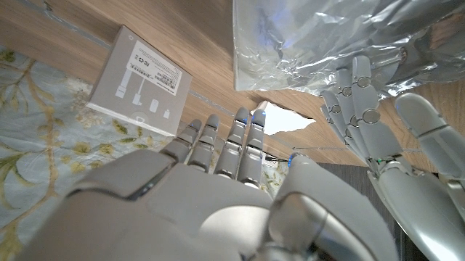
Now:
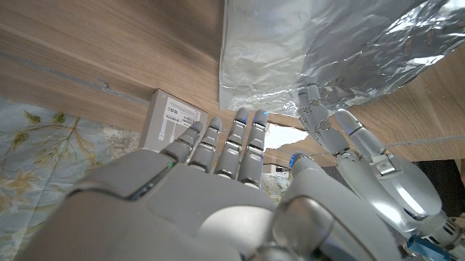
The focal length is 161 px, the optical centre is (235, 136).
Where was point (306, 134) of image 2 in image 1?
[308, 122]
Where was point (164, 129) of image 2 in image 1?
[126, 83]
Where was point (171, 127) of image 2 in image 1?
[137, 83]
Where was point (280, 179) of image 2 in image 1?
[268, 168]
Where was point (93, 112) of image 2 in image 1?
[49, 54]
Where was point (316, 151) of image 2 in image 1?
[311, 144]
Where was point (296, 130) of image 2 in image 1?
[298, 115]
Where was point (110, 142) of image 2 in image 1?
[75, 97]
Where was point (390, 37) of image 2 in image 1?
out of view
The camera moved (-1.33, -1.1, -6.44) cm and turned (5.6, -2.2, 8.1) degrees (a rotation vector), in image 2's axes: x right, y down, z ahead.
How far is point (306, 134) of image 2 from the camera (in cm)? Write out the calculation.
In image 1: (308, 122)
Lens distortion: small
Corrected for the turn = (308, 122) rotated by (-5.6, 2.2, -8.1) degrees = (313, 127)
Disparity in x = 313 − 306 = 7 px, too small to triangulate
Depth ≈ 39.4 cm
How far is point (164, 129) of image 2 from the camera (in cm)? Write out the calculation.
In image 1: (126, 83)
Lens distortion: small
Corrected for the turn = (126, 83) rotated by (-5.6, 2.2, -8.1) degrees = (132, 116)
Disparity in x = 132 − 164 = -32 px
Pixels from centre = 132 − 235 = -103 px
Depth = (focal length × move right − pixels from centre × move ahead) / disparity = (161 × (-1.33) − (-103) × (-6.44)) / (-32) = (-214.13 − 663.32) / (-32) = -877.45 / (-32) = 27.4 cm
